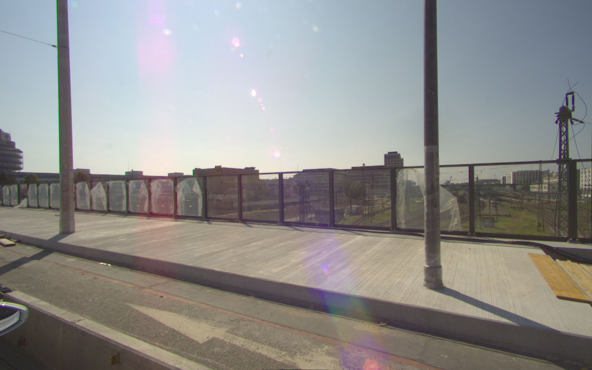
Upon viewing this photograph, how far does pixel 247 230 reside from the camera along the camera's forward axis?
966 centimetres

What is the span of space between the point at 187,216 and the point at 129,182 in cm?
483

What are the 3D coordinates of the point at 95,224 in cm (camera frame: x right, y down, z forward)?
(-795, 127, 1196)

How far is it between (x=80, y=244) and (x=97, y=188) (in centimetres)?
1198

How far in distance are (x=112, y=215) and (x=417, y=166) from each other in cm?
1432

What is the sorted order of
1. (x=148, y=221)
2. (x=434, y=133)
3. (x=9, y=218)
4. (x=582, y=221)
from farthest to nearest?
(x=9, y=218)
(x=148, y=221)
(x=582, y=221)
(x=434, y=133)

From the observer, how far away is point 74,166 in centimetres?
1016

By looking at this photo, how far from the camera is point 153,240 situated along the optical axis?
822cm

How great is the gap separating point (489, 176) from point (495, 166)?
0.25 m

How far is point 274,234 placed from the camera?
8730 millimetres

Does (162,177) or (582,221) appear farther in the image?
(162,177)

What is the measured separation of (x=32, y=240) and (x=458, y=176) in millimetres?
12818

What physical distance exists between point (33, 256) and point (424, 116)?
9.46m

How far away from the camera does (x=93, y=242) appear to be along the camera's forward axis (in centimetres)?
811

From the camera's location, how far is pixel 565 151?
15.4 meters

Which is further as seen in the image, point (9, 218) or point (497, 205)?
point (9, 218)

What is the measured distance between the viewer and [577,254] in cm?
628

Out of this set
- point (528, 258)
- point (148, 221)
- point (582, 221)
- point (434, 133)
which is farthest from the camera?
point (148, 221)

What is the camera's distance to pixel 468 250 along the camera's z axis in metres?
6.32

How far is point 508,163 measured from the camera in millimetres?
7527

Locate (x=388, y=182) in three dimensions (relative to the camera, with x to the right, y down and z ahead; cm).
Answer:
(270, -21, 892)

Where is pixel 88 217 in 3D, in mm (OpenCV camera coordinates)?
(-9841, 1233, 14349)
